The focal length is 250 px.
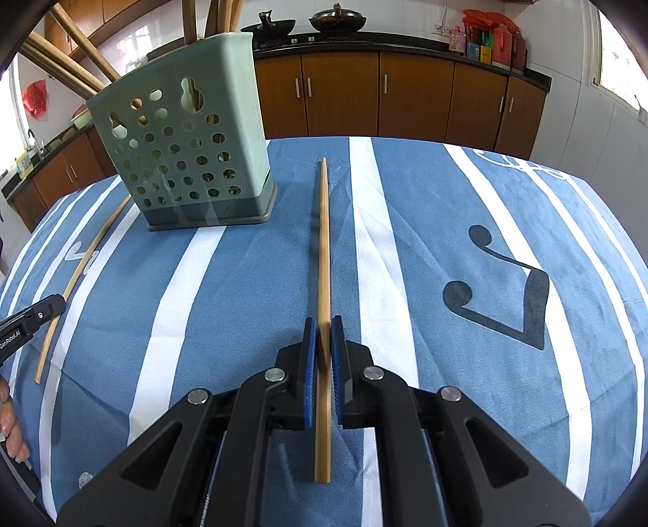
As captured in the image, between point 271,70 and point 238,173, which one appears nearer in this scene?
point 238,173

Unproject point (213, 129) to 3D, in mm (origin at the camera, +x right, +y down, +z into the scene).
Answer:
(-70, -85, 132)

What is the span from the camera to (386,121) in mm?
1158

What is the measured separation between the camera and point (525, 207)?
0.200 meters

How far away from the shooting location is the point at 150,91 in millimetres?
101

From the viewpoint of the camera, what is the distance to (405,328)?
0.129 m

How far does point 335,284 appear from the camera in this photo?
0.495 feet

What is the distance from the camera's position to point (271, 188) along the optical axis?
0.208 metres

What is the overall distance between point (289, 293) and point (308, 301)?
13 millimetres

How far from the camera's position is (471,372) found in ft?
0.351

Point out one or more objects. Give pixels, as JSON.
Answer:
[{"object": "loose chopstick", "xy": [81, 268]}]

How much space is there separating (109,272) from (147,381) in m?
0.127

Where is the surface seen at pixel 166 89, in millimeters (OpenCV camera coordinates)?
(-97, -107, 103)

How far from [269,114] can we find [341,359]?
1346mm

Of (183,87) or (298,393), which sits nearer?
(298,393)

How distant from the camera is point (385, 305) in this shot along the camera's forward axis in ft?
0.456

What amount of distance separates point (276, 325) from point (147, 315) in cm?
9.6

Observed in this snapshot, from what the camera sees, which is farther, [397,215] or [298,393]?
[397,215]
